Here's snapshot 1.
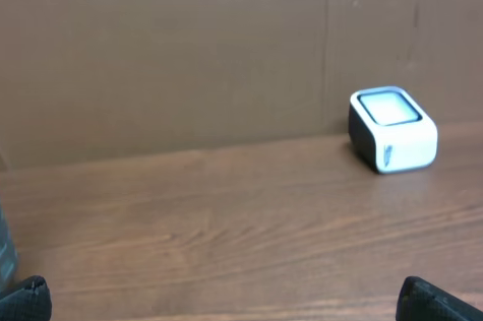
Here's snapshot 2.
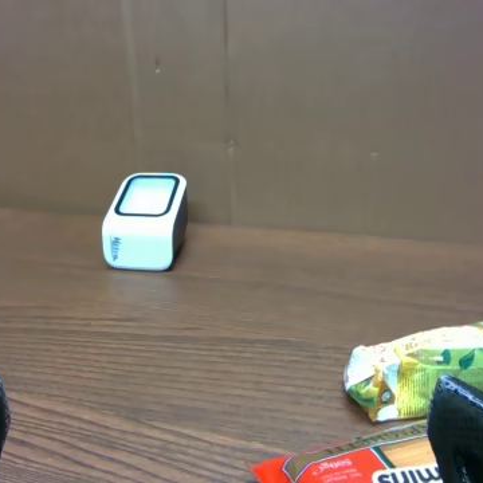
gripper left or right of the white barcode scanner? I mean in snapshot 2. Right
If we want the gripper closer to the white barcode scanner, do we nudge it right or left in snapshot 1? Right
